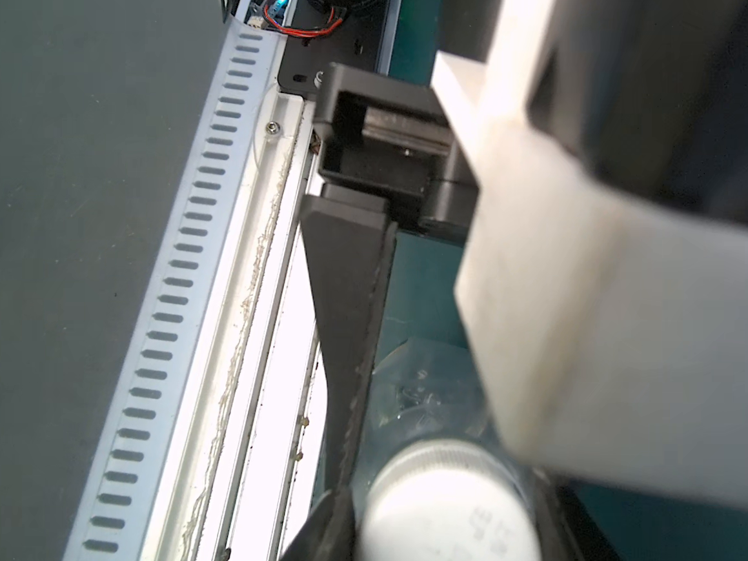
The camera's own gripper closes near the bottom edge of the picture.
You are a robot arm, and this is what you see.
From the fingertips, the distance to the white cap @ x=445, y=559 comes to 9 mm.
